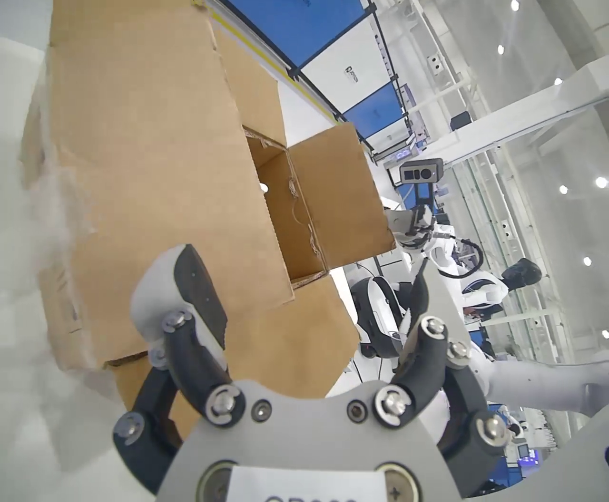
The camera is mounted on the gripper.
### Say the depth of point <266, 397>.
6.2cm

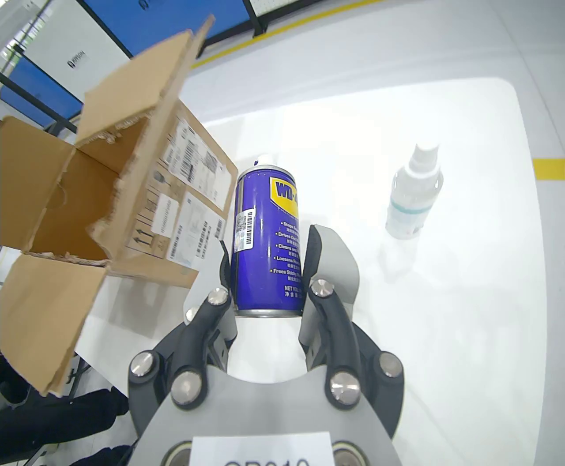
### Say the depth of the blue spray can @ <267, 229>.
11.0cm

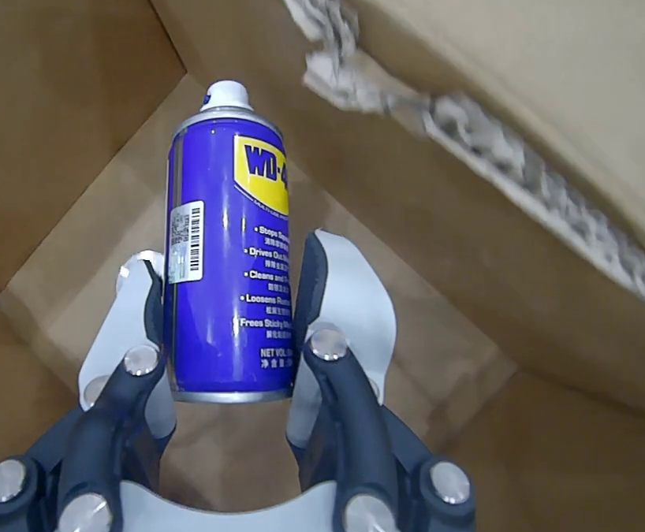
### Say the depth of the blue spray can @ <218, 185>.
10.4cm

